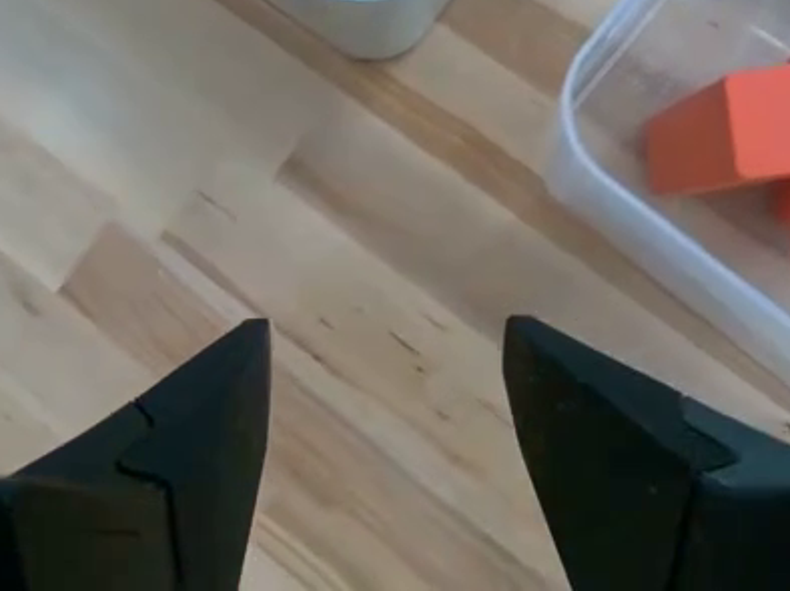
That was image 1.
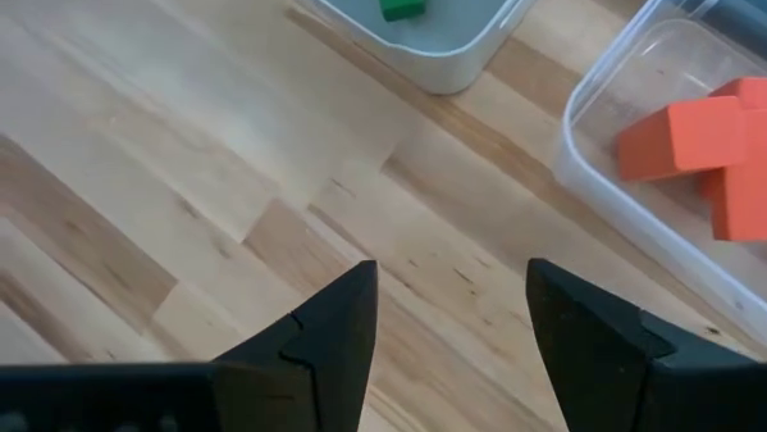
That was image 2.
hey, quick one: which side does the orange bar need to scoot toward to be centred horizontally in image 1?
left
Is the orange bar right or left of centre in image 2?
right
